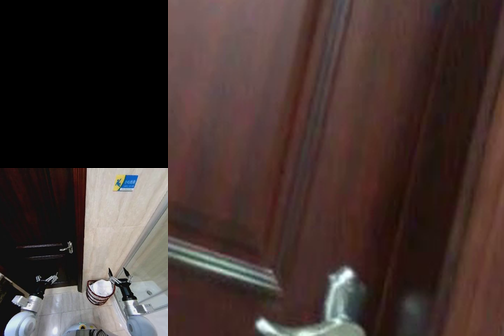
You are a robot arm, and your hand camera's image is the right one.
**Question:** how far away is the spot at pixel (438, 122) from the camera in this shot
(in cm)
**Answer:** 51.6 centimeters

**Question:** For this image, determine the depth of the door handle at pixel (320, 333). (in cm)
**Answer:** 45.4 centimeters

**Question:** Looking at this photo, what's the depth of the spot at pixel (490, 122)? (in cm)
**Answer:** 45.9 centimeters

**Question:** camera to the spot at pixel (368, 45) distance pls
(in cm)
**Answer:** 51.9 centimeters

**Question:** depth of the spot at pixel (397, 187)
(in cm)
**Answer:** 53.4 centimeters

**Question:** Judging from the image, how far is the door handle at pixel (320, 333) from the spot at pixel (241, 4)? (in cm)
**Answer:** 25.4 centimeters

